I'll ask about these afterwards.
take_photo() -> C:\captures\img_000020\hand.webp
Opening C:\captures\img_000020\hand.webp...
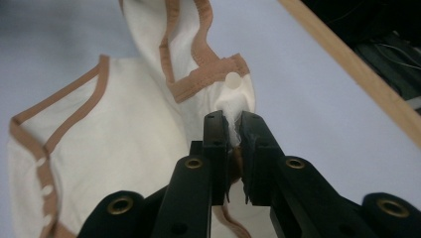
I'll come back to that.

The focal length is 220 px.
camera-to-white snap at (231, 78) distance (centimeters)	11.5
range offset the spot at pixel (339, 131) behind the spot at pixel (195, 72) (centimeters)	16.8
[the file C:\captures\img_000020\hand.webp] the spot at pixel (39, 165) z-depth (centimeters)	20.2
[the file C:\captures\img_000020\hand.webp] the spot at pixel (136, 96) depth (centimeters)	26.8
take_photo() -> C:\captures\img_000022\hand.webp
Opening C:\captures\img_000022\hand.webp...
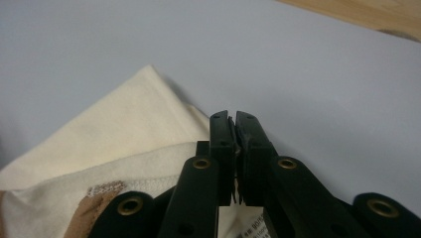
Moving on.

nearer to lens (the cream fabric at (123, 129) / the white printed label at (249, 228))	white printed label
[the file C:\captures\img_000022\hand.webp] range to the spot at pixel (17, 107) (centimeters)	19.3
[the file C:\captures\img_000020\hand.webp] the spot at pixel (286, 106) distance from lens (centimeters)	30.3
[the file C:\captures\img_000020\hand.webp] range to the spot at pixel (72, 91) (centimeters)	25.5
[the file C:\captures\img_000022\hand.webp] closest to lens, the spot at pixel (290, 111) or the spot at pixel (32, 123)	spot at pixel (290, 111)
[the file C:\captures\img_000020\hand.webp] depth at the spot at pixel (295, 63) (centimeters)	35.8
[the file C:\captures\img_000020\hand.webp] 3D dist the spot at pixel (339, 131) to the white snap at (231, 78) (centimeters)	25.0
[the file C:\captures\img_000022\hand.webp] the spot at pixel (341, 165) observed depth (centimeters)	11.7
